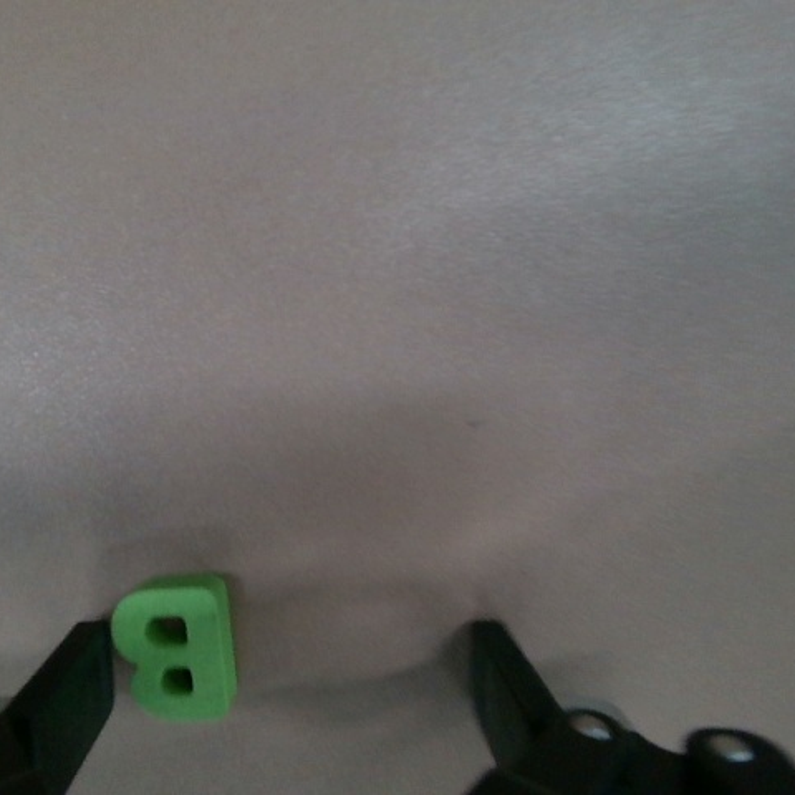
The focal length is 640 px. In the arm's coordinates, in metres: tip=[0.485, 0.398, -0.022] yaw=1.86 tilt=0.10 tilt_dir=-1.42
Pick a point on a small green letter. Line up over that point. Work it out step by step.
Small green letter: pixel (173, 625)
Spot straight below the gripper: (291, 633)
Error right in the picture ≈ -0.024 m
Error up in the picture ≈ 0.010 m
Picture right, in the arm's axes = (cos(yaw), sin(yaw)) = (cos(1.86), sin(1.86)) = (-0.285, 0.958)
Picture up, in the arm's axes = (-sin(yaw), cos(yaw)) = (-0.958, -0.285)
Move = error right × picture right + error up × picture up = -0.024 × (-0.285, 0.958) + 0.010 × (-0.958, -0.285) = (-0.003, -0.026) m
Goal = tip + move = (0.485, 0.398) + (-0.003, -0.026) = (0.482, 0.372) m
Length of the move = √((-0.003)² + (-0.026)²) = 0.026 m
Already lined up (within 0.02 m)? 0.026 ≥ 0.02, so no
